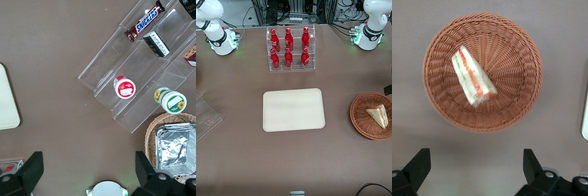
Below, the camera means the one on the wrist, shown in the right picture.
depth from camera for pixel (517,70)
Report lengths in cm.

about 42.4 cm

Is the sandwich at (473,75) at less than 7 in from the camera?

no

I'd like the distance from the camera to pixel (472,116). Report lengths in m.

about 0.453 m

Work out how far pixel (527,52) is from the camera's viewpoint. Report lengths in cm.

about 37.8 cm

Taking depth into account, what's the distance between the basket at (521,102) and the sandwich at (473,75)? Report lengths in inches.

about 6.3 in

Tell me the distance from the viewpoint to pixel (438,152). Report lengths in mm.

about 520 mm

